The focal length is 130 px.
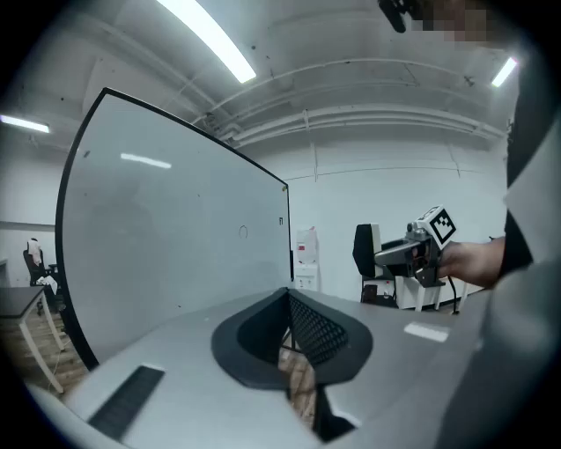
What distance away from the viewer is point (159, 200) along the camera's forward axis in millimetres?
326

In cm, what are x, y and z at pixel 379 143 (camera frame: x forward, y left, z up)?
(166.7, -161.3, 134.0)

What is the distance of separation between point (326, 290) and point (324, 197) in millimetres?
1413

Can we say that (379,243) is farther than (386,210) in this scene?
No

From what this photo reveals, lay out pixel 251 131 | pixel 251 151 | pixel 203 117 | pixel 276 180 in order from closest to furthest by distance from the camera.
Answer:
pixel 276 180 → pixel 203 117 → pixel 251 131 → pixel 251 151

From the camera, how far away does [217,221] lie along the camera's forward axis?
52.8 cm

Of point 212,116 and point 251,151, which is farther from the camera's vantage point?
point 251,151

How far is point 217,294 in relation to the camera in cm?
49.2

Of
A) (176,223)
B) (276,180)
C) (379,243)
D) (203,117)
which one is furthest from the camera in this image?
(203,117)

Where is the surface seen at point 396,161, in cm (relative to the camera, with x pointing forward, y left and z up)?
(155.6, -181.6, 98.8)

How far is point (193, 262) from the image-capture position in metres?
0.418

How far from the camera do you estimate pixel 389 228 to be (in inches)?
61.68

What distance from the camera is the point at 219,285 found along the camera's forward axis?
0.506 m

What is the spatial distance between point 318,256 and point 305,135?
2115 mm

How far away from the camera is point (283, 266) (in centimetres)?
101.5

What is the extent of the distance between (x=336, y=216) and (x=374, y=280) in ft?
3.410

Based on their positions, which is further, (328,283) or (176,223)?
(328,283)

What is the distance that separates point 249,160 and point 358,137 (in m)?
2.117

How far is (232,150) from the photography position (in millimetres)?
601

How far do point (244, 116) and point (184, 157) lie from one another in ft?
7.387

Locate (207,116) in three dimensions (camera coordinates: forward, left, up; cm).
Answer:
(144.2, 104.7, 153.7)

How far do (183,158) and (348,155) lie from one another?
87.42 inches

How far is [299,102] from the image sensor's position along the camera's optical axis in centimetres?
175.2
